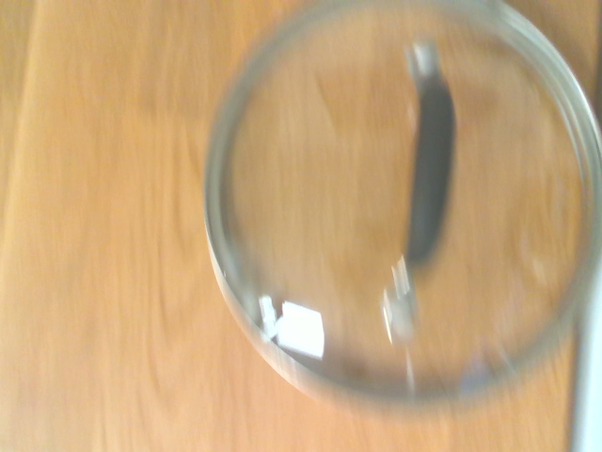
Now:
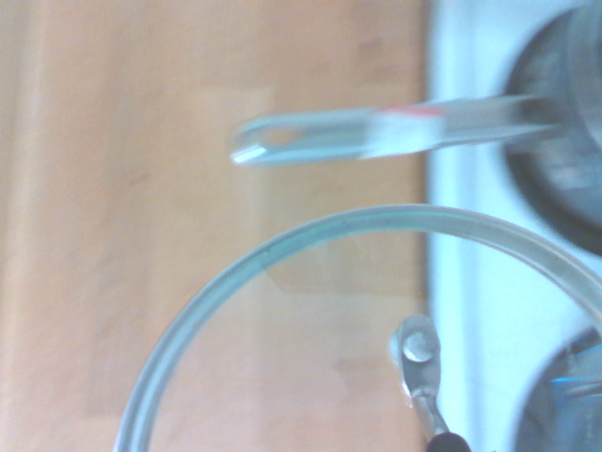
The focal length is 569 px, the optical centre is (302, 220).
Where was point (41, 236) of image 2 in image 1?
out of view
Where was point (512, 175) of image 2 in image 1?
out of view
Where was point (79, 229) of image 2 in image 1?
out of view
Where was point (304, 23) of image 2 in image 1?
out of view
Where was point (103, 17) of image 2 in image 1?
out of view
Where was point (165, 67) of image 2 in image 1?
out of view
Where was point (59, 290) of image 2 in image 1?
out of view
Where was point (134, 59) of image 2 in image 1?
out of view
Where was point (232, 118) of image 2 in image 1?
out of view
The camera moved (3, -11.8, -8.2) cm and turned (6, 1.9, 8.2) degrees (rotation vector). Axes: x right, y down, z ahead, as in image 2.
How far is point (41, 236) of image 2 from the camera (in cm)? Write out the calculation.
Same point in image 1: out of view, so can't triangulate
Depth by eye ≈ 36.5 cm
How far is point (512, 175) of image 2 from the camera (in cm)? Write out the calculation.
Same point in image 1: out of view, so can't triangulate
Depth by eye ≈ 37.7 cm
